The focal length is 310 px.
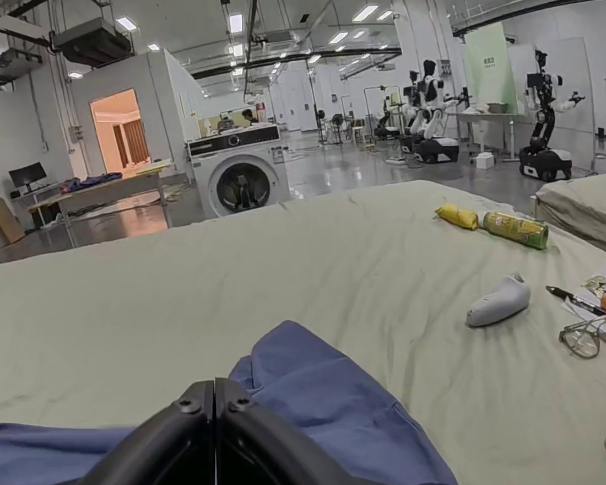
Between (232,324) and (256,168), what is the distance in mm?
1664

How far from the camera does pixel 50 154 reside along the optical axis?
4.849 meters

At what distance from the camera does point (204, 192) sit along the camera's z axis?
1.939m

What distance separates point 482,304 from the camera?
1.270 feet

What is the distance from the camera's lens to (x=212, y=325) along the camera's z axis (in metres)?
0.455

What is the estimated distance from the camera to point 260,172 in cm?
201.6

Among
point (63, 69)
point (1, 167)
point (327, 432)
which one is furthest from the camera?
point (63, 69)

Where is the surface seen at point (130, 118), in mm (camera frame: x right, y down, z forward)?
(-3724, -2853, 5902)

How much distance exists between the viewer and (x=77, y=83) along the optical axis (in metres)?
5.116

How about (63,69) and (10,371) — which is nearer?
(10,371)

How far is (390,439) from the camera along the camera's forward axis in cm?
25.4

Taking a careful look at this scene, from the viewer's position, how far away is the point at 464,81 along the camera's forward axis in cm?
610.0

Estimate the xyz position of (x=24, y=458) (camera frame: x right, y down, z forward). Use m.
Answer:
(-0.295, 0.255, 0.195)

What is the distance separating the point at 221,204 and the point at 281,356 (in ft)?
5.735

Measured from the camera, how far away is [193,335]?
434mm

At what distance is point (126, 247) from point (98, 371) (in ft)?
1.950

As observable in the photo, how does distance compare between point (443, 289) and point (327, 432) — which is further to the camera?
point (443, 289)

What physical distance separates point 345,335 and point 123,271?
570 mm

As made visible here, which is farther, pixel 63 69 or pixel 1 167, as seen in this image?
pixel 63 69

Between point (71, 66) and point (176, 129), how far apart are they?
304.0 cm

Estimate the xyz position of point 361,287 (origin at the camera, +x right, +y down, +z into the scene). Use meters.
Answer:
(0.098, 0.074, 0.518)

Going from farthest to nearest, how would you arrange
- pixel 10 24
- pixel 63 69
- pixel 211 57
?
pixel 211 57, pixel 63 69, pixel 10 24

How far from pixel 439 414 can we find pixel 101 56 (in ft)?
23.421
